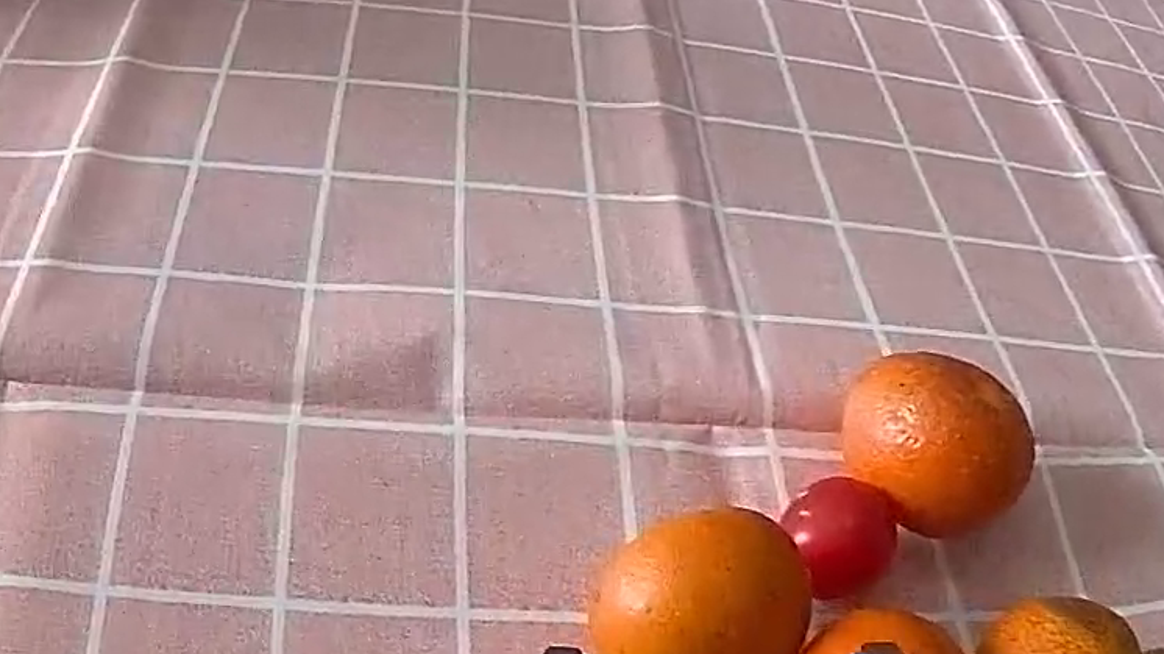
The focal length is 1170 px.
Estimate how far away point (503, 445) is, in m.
0.267
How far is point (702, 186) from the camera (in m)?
0.350
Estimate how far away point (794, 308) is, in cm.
32.5
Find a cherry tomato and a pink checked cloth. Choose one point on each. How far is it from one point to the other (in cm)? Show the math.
Cherry tomato: pixel (843, 526), depth ≈ 25.3 cm
Pink checked cloth: pixel (202, 294), depth ≈ 27.0 cm
Gap in the image plane ≈ 16.5 cm
Depth gap = 27.0 - 25.3 = 1.7 cm
Distance = √(gap in the image plane² + depth gap²) = √(16.5² + 1.7²) = 16.6 cm
